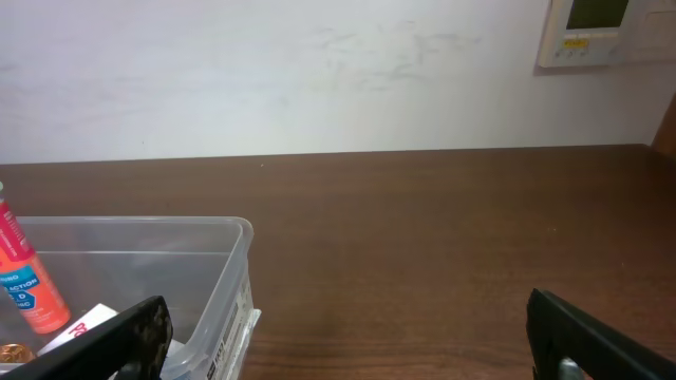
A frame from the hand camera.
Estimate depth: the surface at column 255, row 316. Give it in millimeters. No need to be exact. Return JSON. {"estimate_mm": 291}
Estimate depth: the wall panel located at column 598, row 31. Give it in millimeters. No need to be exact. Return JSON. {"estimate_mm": 511}
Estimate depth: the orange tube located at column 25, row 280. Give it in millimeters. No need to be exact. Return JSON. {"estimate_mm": 275}
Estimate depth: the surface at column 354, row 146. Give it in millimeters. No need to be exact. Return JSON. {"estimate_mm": 624}
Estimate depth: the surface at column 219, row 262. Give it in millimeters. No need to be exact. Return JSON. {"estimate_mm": 293}
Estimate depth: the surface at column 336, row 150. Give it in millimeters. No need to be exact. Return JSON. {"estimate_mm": 628}
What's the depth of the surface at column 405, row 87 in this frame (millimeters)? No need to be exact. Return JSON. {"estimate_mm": 566}
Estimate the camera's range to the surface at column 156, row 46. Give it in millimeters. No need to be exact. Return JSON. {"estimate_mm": 540}
